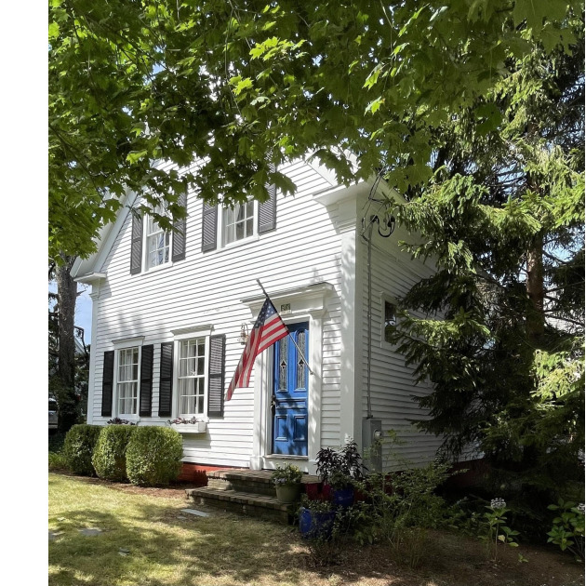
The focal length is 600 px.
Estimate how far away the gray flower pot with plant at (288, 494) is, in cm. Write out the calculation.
Endpoints: (275, 493), (299, 493)
Actual size ≈ 28.3 cm
Size in pixels = 299 − 275 = 24 px
Depth = focal length × actual size ÷ size in pixels = 600 × 28.3 ÷ 24 = 707.5 cm
